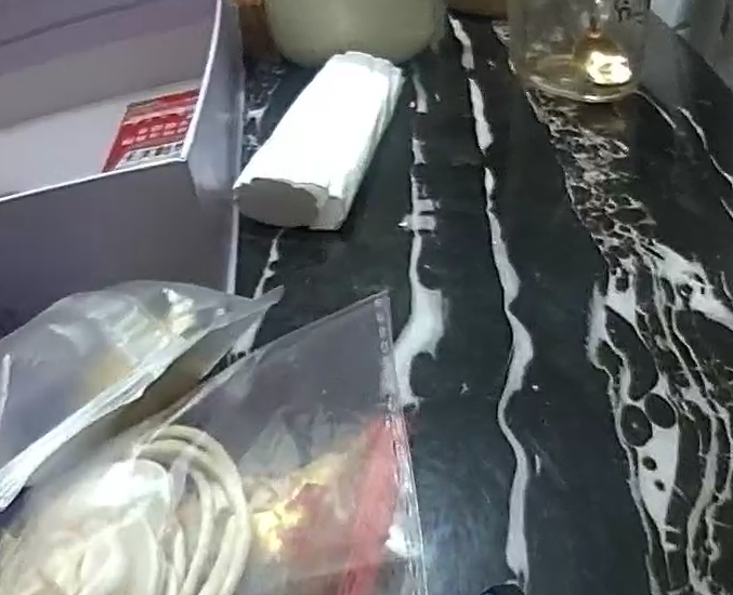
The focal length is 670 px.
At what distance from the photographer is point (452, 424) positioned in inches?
7.08

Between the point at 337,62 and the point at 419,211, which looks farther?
the point at 337,62

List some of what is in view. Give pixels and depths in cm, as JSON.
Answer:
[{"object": "white roll", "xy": [318, 156], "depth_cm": 25.7}]

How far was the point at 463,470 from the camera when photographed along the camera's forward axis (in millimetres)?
168

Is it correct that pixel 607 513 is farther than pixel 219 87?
No

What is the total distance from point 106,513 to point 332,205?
15.5cm

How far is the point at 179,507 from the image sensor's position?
0.113 m

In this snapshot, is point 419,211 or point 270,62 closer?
point 419,211

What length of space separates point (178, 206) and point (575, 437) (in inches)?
5.20

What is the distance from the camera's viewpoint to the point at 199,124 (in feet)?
0.682

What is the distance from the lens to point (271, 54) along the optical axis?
38.3cm

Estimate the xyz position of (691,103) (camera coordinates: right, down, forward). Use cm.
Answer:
(18.4, -11.1, 33.0)

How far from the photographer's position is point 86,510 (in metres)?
0.116

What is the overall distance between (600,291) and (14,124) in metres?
0.353

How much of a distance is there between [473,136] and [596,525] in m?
0.197

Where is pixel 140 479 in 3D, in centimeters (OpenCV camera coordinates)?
(-4.2, 3.4, 11.8)

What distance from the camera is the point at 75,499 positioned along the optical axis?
0.120 metres

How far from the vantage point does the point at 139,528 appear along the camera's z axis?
0.356ft
